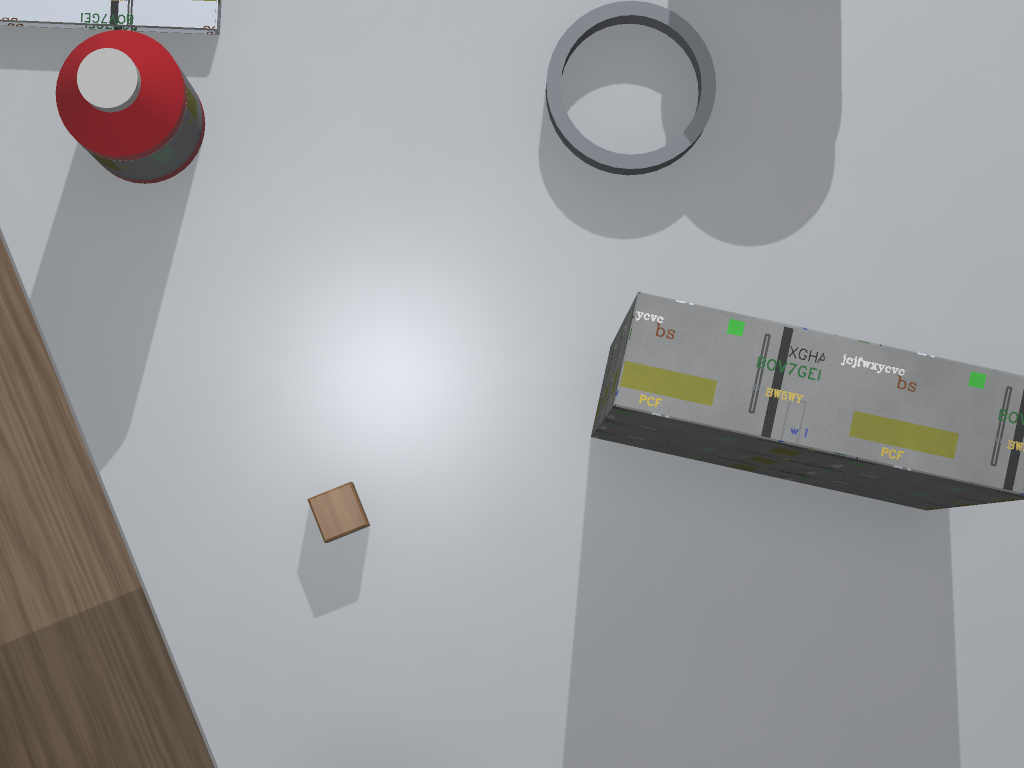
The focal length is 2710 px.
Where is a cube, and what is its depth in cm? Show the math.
Location: (338, 512)
Edge pixels: (316, 521), (361, 503)
Apparent size = sqrt((361 - 316)**2 + (521 - 503)**2) = 48 px
Real size ~ 2.6 cm
Depth = focal length * real size / apparent size = 2710 * 2.6 / 48 = 146.8 cm
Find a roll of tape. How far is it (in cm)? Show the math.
Location: (661, 24)
Edge pixels: (546, 88), (715, 88)
Apparent size = 715 - 546 = 169 px
Real size ~ 9.1 cm
Depth = focal length * real size / apparent size = 2710 * 9.1 / 169 = 145.9 cm
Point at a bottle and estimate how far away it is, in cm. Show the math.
Location: (130, 106)
Edge pixels: (87, 150), (175, 62)
Apparent size = sqrt((175 - 87)**2 + (150 - 62)**2) = 124 px
Real size ~ 6.3 cm
Depth = focal length * real size / apparent size = 2710 * 6.3 / 124 = 137.7 cm
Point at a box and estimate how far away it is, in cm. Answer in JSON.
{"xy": [812, 407], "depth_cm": 116.7}
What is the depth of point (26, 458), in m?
2.387
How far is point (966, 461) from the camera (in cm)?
116.6
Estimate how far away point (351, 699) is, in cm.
146.3
